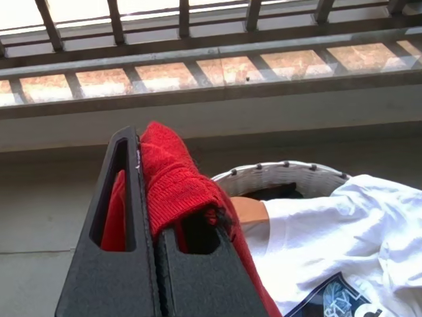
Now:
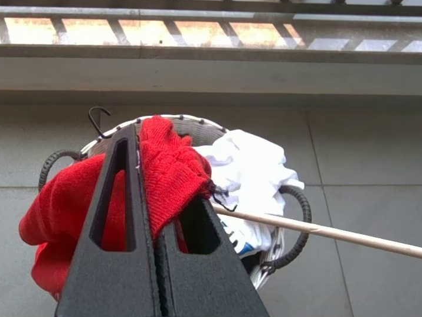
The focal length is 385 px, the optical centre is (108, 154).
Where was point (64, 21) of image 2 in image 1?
[138, 69]
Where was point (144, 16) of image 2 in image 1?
[225, 54]
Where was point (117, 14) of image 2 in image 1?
[194, 55]
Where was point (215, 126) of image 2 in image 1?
[331, 172]
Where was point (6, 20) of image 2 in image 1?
[78, 75]
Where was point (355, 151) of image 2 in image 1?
out of view
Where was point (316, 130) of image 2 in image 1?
out of view
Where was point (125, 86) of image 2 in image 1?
[208, 131]
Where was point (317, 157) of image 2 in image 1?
out of view
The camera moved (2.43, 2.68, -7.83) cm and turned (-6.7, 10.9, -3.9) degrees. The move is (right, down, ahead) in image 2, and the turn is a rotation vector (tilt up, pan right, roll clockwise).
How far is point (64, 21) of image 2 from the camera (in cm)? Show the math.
Match in image 1: (138, 69)
Lens distortion: small
With the camera's turn undone = (138, 69) rotated by (6.7, -10.9, 3.9) degrees = (72, 20)
Parallax in x = 72 - 64 = 8 px, too small to triangulate
Depth ~ 85.5 cm
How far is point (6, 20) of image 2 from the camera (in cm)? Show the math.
Match in image 1: (78, 75)
Lens distortion: small
With the camera's turn undone = (78, 75) rotated by (6.7, -10.9, 3.9) degrees = (8, 18)
Parallax in x = 8 - 6 = 2 px, too small to triangulate
Depth ~ 85.0 cm
